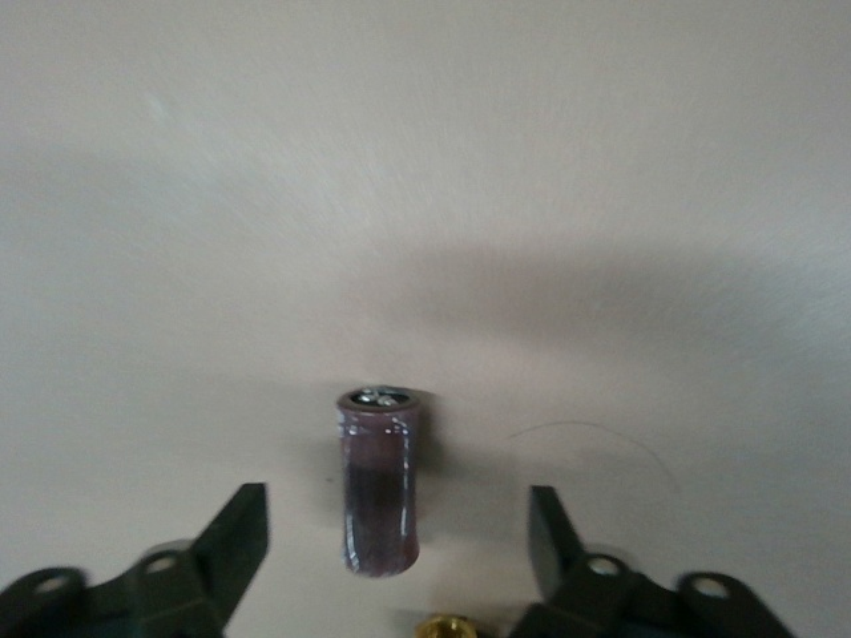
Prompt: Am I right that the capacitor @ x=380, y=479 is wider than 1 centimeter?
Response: Yes

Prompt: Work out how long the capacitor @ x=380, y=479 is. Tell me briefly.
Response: Probably 7 centimeters.

